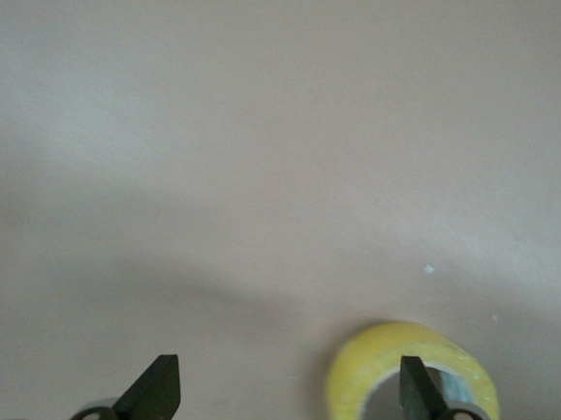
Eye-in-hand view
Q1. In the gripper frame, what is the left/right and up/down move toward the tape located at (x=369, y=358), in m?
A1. right: 0.047 meters / down: 0.024 meters

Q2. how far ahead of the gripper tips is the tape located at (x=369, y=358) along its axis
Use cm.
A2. approx. 7.6 centimeters

